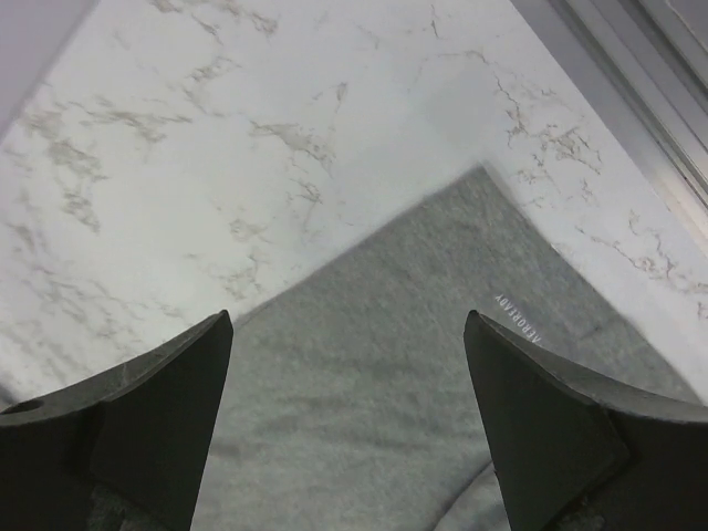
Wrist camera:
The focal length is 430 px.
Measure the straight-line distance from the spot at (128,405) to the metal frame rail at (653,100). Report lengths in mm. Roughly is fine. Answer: I'd say 298 millimeters.
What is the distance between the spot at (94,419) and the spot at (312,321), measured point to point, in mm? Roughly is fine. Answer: Somewhere around 263 millimeters.
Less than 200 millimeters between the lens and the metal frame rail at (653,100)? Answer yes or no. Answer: No.
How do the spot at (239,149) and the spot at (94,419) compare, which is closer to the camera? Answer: The spot at (94,419).
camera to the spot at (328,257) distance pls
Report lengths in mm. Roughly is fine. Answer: 321 millimeters, roughly.
